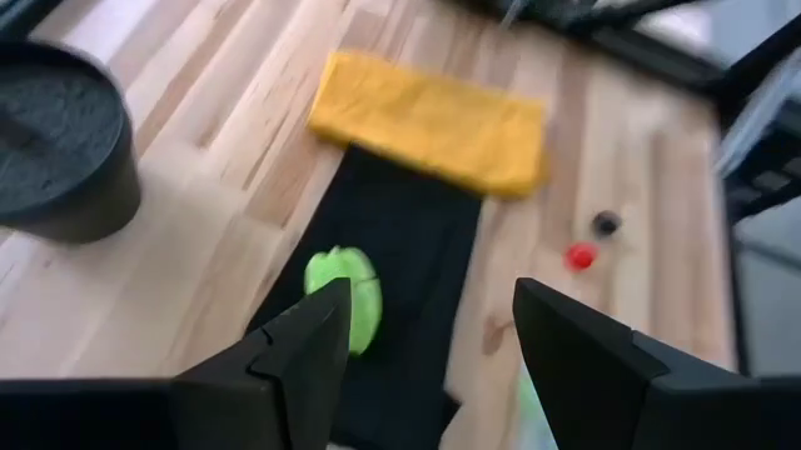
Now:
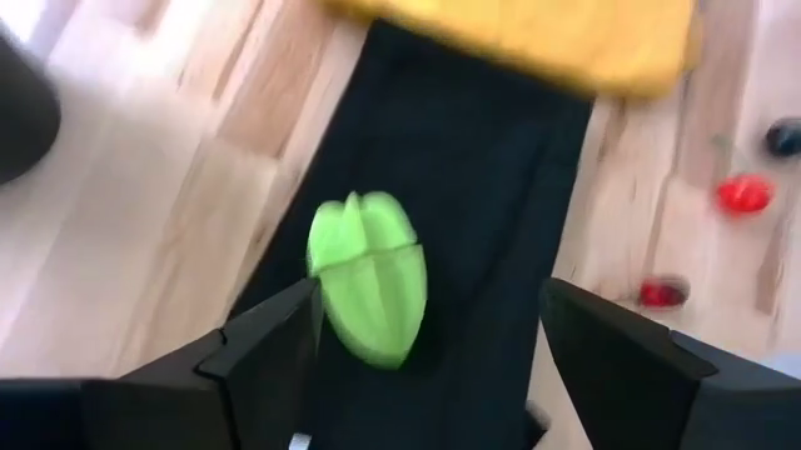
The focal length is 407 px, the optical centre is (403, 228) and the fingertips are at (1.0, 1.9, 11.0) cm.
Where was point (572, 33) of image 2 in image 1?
[472, 157]
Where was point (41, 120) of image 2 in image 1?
[131, 199]
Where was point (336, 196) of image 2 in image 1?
[324, 249]
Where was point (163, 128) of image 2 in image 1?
[208, 208]
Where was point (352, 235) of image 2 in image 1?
[336, 271]
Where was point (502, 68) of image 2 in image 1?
[427, 176]
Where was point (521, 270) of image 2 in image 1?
[443, 296]
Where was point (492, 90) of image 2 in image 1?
[422, 189]
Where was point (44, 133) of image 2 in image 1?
[134, 208]
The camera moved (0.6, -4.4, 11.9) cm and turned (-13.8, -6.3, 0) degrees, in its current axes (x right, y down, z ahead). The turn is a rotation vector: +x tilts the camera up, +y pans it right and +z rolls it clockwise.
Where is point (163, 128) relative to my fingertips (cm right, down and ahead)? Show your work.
Match in image 1: (208, 208)
Lens distortion: small
With the camera's turn undone = (208, 208) rotated by (13.8, 6.3, 0) degrees = (254, 110)
Disparity in x = 254 − 163 = 91 px
Pixels from centre = 254 − 403 = -149 px
Depth = (focal length × move right − pixels from centre × move ahead) ÷ disparity = (407 × 0.6 − (-149) × 11.9) ÷ 91 = (244.2 − (-1773.1)) ÷ 91 = 2017.3 ÷ 91 = 22.2 cm
Right of the camera ≈ -13.3 cm
Down from the camera ≈ -5.5 cm
From the fingertips = (right, down, depth) − fingertips = (-13.3, -5.5, 22.2) − (1.0, 1.9, 11.0) = (-14.3, -7.4, 11.2) cm
Between the fingers? no
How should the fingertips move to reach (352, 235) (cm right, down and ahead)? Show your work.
Match in image 1: (336, 271)
Lens distortion: small
With the camera's turn undone = (336, 271) rotated by (13.8, 6.3, 0) degrees = (381, 172)
Disparity in y = 172 − 235 = -63 px
Pixels from centre = 172 − 228 = -56 px
Depth = (focal length × move down − pixels from centre × move ahead) ÷ disparity = (407 × (-4.4) − (-56) × 11.9) ÷ (-63) = (-1790.8 − (-666.4)) ÷ (-63) = -1124.4 ÷ (-63) = 17.8 cm
Right of the camera = (x − centre x) × depth ÷ focal length = (352 − 403) × 17.8 ÷ 407 = -2.2 cm
Down from the camera = (y − centre y) × depth ÷ focal length = (235 − 228) × 17.8 ÷ 407 = 0.3 cm
From the fingertips = (right, down, depth) − fingertips = (-2.2, 0.3, 17.8) − (1.0, 1.9, 11.0) = (-3.2, -1.6, 6.8) cm
Between the fingers? no
